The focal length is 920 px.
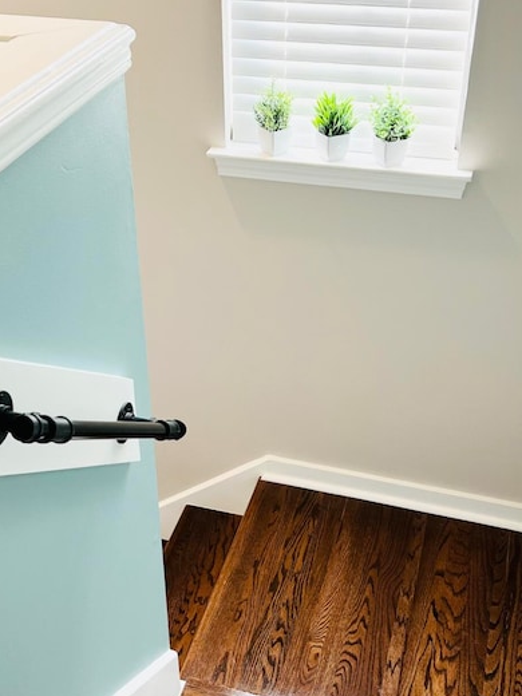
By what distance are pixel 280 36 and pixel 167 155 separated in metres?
0.46

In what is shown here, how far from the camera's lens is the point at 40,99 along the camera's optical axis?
1095mm

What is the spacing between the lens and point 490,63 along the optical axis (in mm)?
2195

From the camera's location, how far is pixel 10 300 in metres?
1.14

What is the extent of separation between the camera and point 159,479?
3312 mm

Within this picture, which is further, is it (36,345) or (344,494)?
(344,494)

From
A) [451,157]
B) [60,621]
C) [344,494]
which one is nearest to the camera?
[60,621]

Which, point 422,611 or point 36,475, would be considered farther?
point 422,611

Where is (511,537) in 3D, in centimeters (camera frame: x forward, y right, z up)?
(288, 77, -58)

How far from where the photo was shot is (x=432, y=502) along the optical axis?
9.73 ft

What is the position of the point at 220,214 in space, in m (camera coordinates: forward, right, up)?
(2.61, -0.12, 0.38)

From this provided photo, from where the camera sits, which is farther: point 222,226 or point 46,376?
point 222,226

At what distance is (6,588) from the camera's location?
49.4 inches

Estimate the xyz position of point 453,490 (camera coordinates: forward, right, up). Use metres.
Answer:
(2.93, 0.60, -0.45)

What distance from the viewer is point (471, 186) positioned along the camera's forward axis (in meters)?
2.37

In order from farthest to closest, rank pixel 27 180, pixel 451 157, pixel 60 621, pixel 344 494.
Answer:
pixel 344 494 > pixel 451 157 > pixel 60 621 > pixel 27 180

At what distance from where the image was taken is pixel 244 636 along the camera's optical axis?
257 cm

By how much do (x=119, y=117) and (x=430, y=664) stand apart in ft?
5.76

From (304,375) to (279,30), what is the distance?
104 cm

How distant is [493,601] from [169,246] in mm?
1388

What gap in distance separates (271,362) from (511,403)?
72 cm

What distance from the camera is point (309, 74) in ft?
7.81

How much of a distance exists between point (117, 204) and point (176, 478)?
78.3 inches
